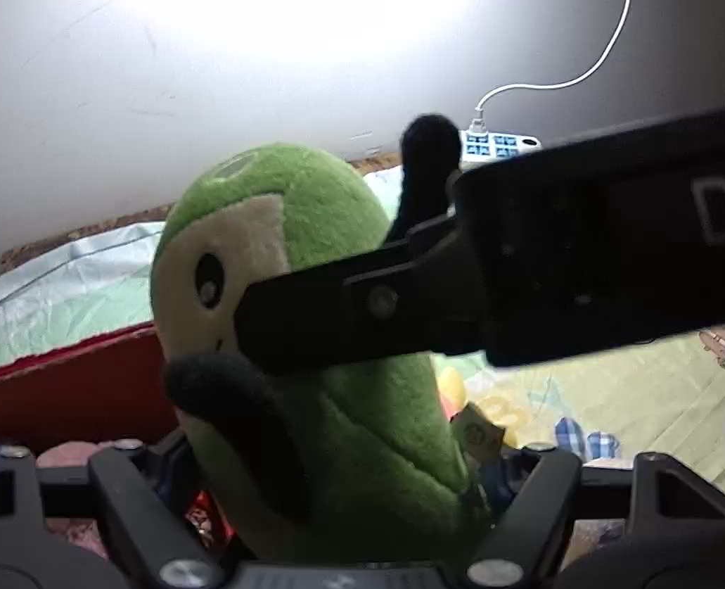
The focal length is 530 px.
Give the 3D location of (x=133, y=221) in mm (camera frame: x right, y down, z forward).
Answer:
(-296, -95, 629)

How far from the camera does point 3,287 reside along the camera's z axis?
520 millimetres

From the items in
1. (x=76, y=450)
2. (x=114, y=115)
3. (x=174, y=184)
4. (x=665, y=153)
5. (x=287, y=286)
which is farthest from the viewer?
(x=174, y=184)

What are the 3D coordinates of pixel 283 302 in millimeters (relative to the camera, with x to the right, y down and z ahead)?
(-15, 2, 99)

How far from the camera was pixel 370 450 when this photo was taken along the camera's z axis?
0.328 ft

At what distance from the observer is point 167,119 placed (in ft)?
1.972

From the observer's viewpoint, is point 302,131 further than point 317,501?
Yes

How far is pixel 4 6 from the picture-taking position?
421 mm

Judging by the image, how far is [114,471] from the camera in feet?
0.283

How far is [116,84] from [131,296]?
26.4 cm

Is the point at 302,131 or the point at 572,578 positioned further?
the point at 302,131

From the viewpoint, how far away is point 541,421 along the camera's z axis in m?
0.395

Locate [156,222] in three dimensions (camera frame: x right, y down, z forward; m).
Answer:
(-0.248, -0.087, 0.595)

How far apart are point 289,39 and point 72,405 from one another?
0.514 meters

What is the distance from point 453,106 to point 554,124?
23.6 centimetres

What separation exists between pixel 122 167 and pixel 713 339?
28.40 inches

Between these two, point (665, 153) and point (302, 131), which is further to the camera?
point (302, 131)

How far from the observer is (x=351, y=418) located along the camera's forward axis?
0.101m

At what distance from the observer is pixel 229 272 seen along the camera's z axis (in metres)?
0.115

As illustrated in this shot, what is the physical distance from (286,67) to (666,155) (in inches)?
26.23

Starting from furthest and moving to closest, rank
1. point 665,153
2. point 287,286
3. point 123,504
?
point 287,286
point 123,504
point 665,153

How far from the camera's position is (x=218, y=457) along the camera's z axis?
0.364 ft

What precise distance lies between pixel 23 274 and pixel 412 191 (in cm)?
60.3
